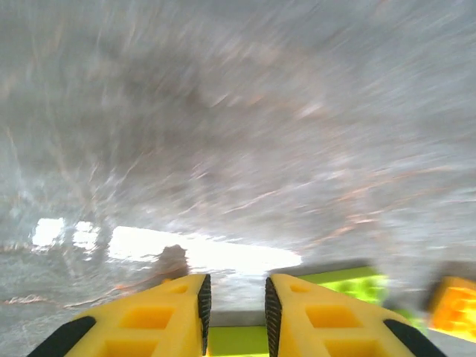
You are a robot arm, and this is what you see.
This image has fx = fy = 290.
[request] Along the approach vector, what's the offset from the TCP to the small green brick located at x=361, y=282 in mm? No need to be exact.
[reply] Roughly 53 mm.
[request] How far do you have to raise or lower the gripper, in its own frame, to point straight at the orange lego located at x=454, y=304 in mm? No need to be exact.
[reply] 75 mm down.
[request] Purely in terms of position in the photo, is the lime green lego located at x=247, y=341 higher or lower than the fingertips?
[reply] Lower.
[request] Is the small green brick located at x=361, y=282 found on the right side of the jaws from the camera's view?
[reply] Yes.
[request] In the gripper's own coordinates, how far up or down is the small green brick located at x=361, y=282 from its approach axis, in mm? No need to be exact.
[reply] 51 mm down.
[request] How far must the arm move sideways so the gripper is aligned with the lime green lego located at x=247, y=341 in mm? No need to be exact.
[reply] 5 mm right.
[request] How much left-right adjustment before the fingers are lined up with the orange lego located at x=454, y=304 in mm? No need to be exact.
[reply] 133 mm right.
